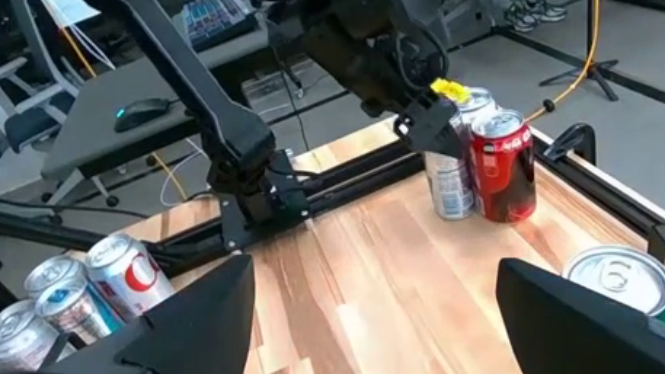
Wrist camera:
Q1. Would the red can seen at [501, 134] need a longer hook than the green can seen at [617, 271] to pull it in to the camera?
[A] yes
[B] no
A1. [A] yes

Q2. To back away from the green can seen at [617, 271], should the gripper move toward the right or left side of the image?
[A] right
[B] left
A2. [B] left

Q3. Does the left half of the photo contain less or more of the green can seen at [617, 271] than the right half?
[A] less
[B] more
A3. [A] less

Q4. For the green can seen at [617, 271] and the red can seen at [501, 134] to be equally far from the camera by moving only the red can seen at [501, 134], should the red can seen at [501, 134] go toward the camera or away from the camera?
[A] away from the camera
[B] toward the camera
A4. [B] toward the camera

